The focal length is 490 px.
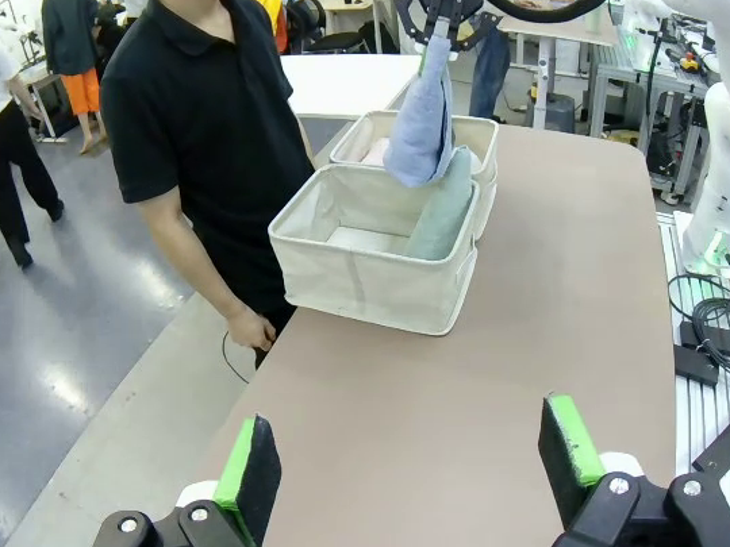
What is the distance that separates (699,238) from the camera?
37.69 inches

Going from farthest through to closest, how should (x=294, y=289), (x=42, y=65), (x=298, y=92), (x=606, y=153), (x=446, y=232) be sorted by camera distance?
(x=42, y=65), (x=298, y=92), (x=606, y=153), (x=294, y=289), (x=446, y=232)

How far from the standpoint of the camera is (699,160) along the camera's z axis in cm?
227.0

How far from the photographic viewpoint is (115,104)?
26.12 inches

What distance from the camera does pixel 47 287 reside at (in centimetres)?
230.1

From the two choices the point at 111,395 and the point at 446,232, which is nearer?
the point at 446,232

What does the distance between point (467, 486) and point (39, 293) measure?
8.418 ft

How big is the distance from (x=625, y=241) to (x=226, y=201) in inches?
29.23

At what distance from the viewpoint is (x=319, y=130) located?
2.985 m

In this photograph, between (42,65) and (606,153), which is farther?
(42,65)

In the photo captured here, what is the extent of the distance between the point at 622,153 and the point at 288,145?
2.623 feet

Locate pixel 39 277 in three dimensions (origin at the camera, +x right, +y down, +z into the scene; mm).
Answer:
(-1861, 18, 2381)

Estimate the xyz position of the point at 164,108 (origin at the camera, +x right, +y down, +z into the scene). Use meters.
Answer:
(-0.315, -0.261, 0.699)

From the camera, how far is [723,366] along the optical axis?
731 millimetres

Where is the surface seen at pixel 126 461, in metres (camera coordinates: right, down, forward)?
(-0.848, 0.669, 1.514)

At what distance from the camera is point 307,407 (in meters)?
0.643

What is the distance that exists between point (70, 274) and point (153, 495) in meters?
1.505

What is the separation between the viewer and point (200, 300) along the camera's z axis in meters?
2.110

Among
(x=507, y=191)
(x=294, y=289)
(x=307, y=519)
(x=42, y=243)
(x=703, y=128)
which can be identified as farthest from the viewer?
(x=42, y=243)

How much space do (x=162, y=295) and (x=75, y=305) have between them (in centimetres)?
51.1

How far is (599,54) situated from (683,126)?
0.740 metres

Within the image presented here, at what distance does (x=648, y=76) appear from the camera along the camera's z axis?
1935 millimetres
